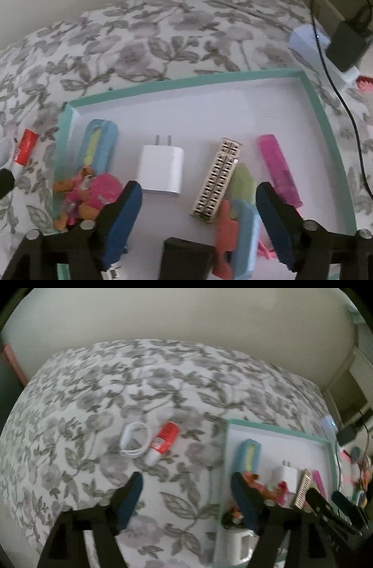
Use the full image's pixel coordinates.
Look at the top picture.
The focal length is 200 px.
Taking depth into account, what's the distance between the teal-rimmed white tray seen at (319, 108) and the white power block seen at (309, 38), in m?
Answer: 0.123 metres
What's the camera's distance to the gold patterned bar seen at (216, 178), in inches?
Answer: 7.0 inches
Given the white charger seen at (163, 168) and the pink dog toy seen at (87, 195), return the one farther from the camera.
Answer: The white charger
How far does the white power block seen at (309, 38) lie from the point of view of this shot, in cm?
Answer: 24.2 centimetres
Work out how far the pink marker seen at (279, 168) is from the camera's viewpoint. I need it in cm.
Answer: 17.3 centimetres
